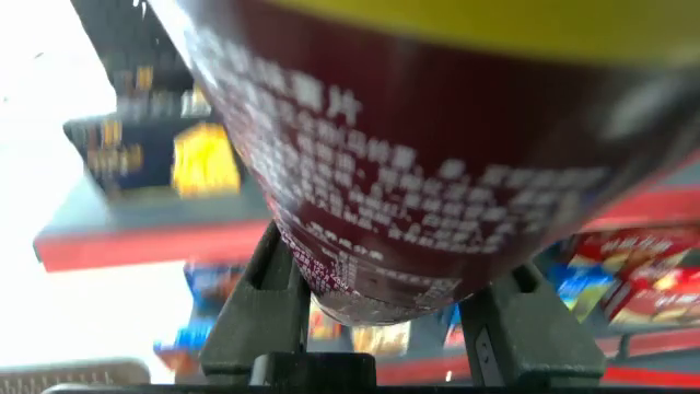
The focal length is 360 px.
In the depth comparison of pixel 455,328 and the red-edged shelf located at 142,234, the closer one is the red-edged shelf located at 142,234.
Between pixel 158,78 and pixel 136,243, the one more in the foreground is pixel 136,243.
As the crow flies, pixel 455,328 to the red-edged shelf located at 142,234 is 535 millimeters.
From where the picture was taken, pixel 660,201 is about 414 millimeters away.
